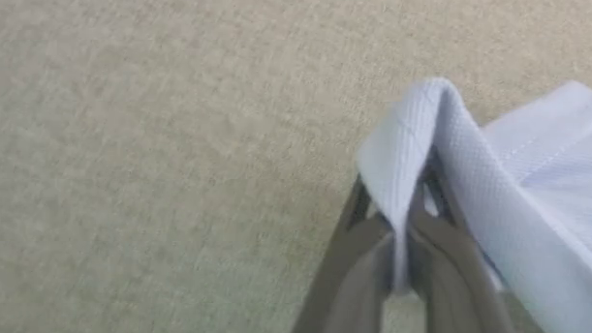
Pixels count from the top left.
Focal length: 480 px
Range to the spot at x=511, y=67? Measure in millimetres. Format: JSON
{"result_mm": 203}
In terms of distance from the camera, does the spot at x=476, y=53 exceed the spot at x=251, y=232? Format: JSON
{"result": true}
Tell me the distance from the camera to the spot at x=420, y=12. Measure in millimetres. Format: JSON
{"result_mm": 203}
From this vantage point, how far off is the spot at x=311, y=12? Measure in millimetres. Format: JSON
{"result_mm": 191}
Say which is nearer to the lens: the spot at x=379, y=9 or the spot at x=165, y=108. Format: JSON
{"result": "spot at x=165, y=108"}
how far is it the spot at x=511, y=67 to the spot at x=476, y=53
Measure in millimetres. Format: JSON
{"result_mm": 18}
